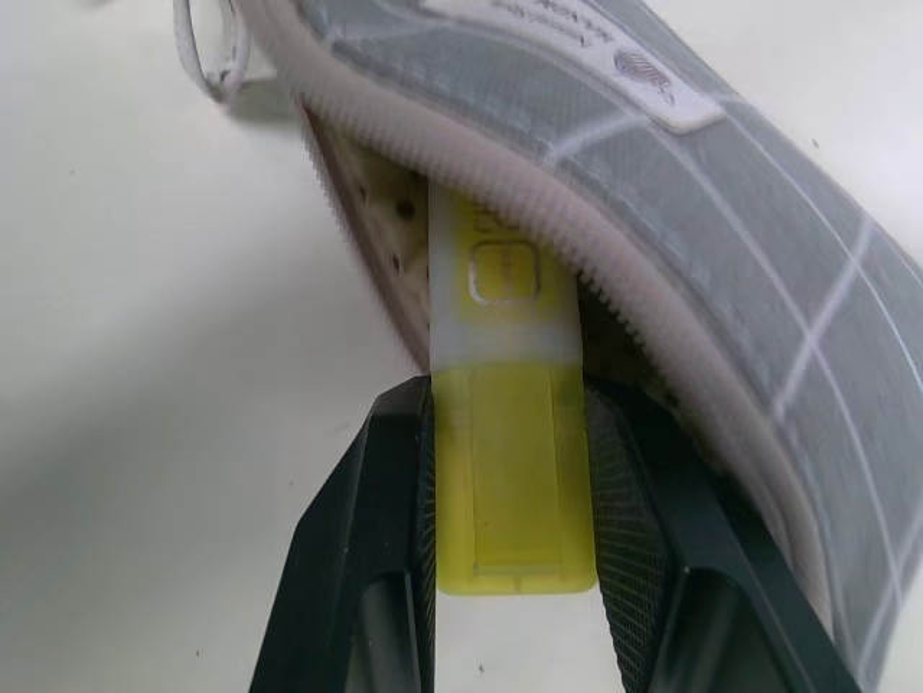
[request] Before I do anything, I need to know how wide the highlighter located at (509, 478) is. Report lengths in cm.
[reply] 2.3 cm
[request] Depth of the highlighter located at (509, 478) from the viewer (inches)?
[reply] 3.3 in
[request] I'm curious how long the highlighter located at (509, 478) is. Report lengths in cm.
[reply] 5.6 cm
